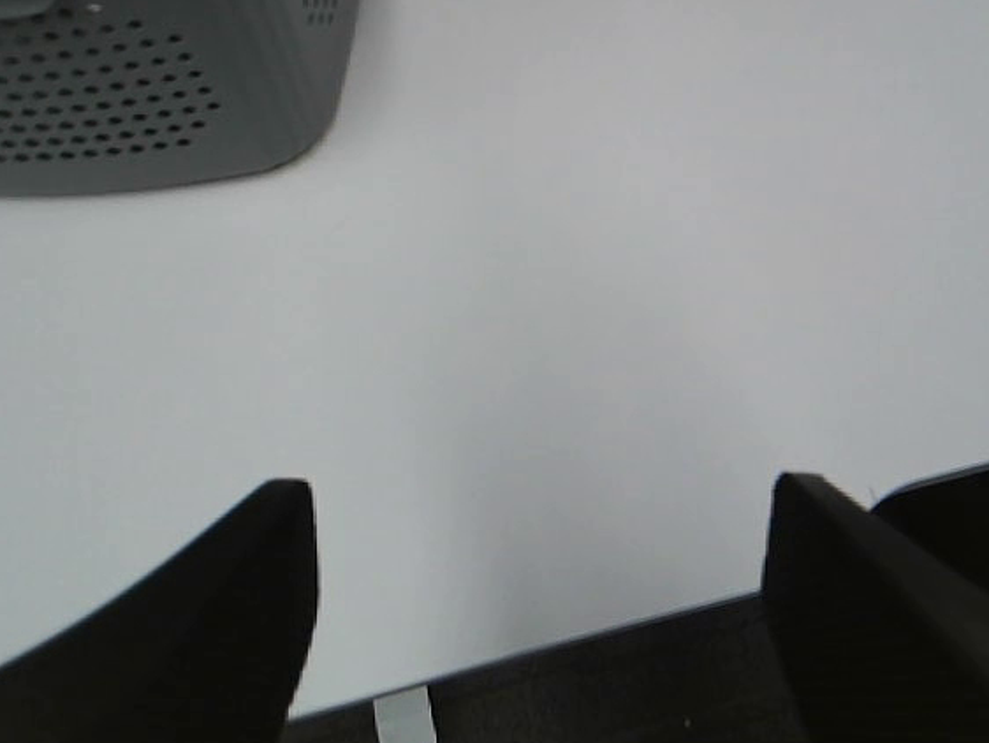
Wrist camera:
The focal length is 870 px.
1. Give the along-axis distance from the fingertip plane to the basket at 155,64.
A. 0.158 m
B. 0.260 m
B
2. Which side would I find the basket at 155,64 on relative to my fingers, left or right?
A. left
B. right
A
